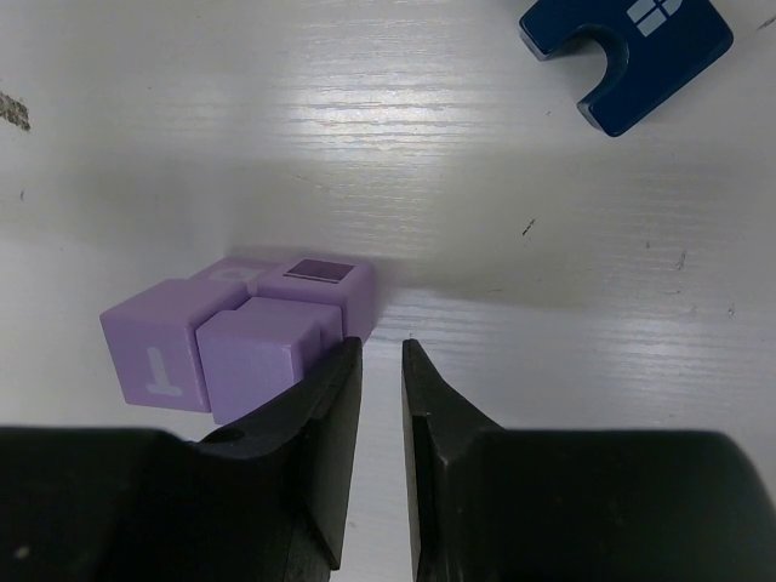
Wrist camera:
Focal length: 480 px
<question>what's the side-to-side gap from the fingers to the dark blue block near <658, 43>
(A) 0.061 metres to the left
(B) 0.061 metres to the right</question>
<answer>B</answer>
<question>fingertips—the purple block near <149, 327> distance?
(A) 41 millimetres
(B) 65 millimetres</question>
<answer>B</answer>
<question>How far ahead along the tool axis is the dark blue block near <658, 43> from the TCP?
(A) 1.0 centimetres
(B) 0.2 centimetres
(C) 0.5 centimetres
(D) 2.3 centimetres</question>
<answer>D</answer>
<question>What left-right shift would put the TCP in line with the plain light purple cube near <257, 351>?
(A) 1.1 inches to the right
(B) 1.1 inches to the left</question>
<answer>B</answer>
